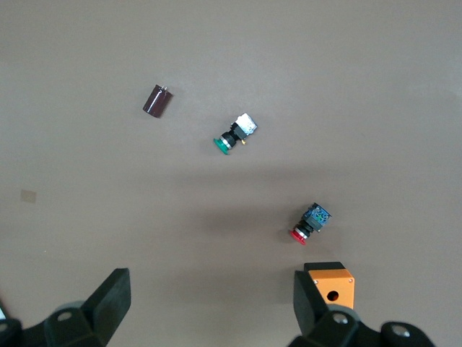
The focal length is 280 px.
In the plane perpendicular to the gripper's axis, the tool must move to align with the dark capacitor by 114 mm to the left and 155 mm up.
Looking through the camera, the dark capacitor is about 490 mm away.
